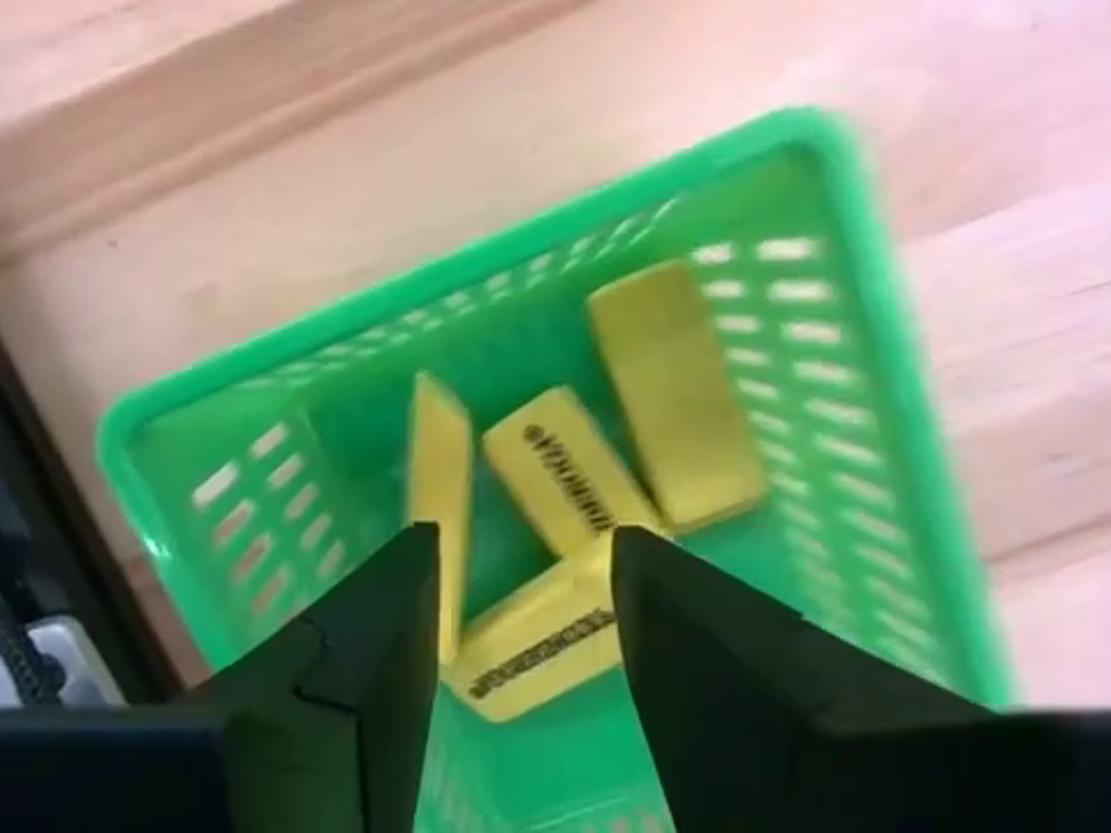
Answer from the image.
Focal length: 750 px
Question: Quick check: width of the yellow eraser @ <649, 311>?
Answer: 22 millimetres

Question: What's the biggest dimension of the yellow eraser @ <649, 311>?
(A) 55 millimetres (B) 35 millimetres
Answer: A

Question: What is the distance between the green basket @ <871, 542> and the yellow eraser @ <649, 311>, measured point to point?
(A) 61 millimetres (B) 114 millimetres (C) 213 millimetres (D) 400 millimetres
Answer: A

